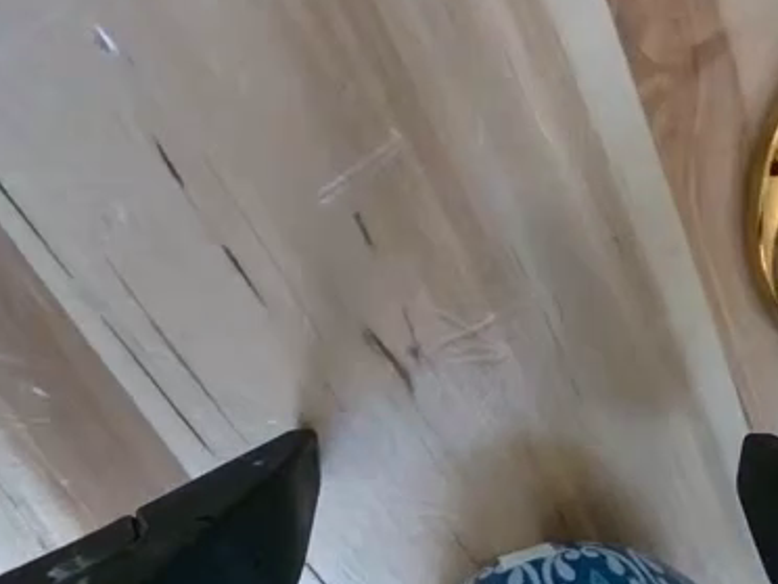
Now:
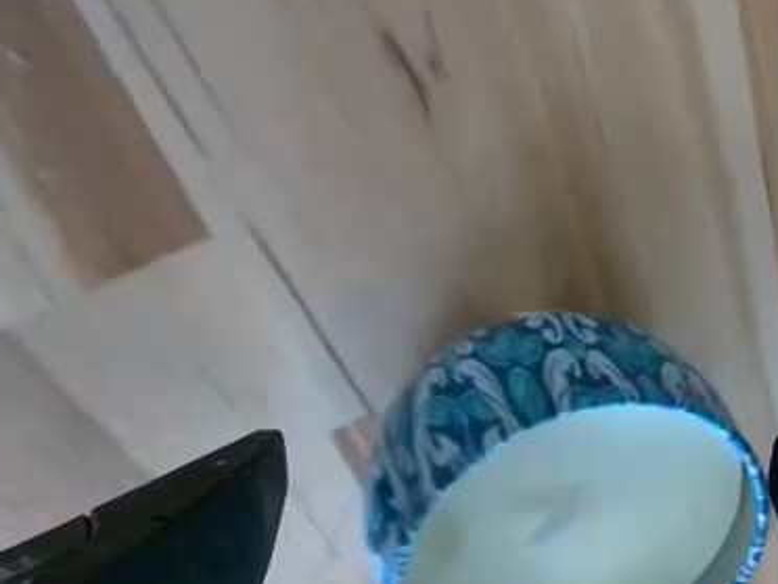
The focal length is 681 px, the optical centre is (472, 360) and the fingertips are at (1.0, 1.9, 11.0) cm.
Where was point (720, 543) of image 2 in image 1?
out of view
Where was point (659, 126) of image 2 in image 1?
[631, 375]
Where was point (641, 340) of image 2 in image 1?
out of view
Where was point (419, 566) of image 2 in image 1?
out of view
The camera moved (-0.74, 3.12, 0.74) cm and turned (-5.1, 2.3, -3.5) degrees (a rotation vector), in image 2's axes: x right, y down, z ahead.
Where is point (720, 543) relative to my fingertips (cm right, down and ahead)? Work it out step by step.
In image 1: out of view, so can't triangulate
Depth ≈ 10.8 cm
Right of the camera = (x − centre x) × depth / focal length = (720 − 472) × 10.8 / 681 = 3.9 cm
Down from the camera = (y − centre y) × depth / focal length = (543 − 360) × 10.8 / 681 = 2.9 cm
From the fingertips = (right, down, depth) − fingertips = (3.9, 2.9, 10.8) − (1.0, 1.9, 11.0) = (2.9, 1.0, -0.2) cm
If I closed now, would that point be between the fingertips? maybe
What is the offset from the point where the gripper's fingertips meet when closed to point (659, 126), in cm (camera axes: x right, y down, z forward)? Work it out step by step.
In image 1: (631, 375)
Lens distortion: small
Without the rotation = (631, 375) rotated by (5.1, -2.3, 3.5) degrees = (603, 323)
Shift in y = 323 − 126 = 197 px
Pixels from centre = 323 − 360 = -37 px
Depth = (focal length × move down − pixels from centre × move ahead) / shift = (681 × 3.12 − (-37) × 0.74) / 197 = (2124.72 − (-27.38)) / 197 = 2152.1 / 197 = 10.9 cm
Right of the camera = (x − centre x) × depth / focal length = (659 − 472) × 10.9 / 681 = 3.0 cm
Down from the camera = (y − centre y) × depth / focal length = (126 − 360) × 10.9 / 681 = -3.7 cm
From the fingertips = (right, down, depth) − fingertips = (3.0, -3.7, 10.9) − (1.0, 1.9, 11.0) = (2.0, -5.6, -0.1) cm
If I closed now, would that point be between the fingertips? no
